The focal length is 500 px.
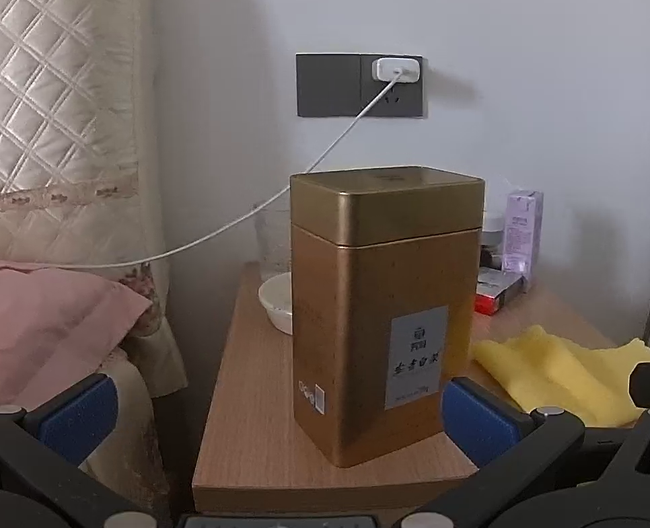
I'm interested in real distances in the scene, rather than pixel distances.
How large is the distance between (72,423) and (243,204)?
0.607 metres

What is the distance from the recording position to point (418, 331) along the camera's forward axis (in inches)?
12.80

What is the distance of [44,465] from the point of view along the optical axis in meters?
0.070

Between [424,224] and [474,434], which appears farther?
[424,224]

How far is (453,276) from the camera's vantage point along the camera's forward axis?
325mm

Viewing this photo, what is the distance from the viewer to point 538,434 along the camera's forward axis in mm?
87

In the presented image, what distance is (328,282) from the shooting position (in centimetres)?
30.2

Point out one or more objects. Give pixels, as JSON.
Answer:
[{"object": "charger cable", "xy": [342, 132]}, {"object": "wooden bedside table", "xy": [251, 416]}, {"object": "tall gold tin container", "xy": [382, 307]}]

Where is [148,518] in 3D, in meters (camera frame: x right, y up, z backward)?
(-0.024, -0.035, -0.061)

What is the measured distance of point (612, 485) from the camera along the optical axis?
6.5 centimetres

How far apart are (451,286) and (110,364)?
0.345 meters

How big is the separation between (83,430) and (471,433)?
0.093 m

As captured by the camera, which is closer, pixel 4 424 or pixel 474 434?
pixel 4 424

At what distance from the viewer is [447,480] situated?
333 mm

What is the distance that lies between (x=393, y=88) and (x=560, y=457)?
2.131 feet

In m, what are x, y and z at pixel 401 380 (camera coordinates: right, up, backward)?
(0.051, -0.078, -0.333)

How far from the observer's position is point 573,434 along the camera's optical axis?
0.280ft
